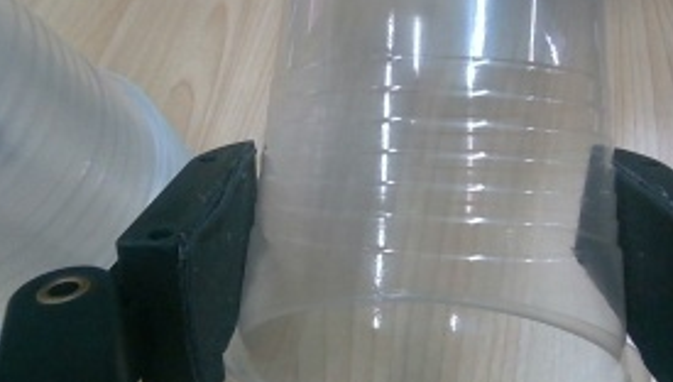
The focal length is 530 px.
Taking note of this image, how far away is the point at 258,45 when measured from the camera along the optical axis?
0.261 m

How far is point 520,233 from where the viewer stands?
3.06 inches

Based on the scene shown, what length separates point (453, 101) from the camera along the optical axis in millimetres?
79

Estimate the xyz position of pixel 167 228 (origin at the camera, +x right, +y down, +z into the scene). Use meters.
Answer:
(-0.023, 0.005, 0.074)

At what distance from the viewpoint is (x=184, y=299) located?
7.2cm

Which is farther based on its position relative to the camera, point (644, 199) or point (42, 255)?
point (42, 255)

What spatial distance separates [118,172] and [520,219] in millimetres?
86

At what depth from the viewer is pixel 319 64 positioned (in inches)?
3.45

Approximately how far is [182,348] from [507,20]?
0.220 feet

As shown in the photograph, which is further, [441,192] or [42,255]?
[42,255]

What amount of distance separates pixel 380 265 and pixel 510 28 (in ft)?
0.136

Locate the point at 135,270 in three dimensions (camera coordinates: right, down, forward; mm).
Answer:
(-26, 10, 71)

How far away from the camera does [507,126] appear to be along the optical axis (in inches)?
3.07

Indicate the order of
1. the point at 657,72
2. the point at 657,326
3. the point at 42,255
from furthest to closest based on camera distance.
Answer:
the point at 657,72, the point at 42,255, the point at 657,326

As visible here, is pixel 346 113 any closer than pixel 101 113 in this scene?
Yes

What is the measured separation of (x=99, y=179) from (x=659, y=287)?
0.345 ft

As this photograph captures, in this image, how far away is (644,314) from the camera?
0.265 feet

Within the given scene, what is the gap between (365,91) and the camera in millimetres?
83

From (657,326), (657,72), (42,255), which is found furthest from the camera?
(657,72)

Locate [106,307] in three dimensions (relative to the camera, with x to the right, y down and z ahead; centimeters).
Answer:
(-2.8, 1.4, 6.7)

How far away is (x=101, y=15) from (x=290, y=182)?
0.250 m

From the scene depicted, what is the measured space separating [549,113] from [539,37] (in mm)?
12

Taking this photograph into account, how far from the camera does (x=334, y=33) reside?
0.086m
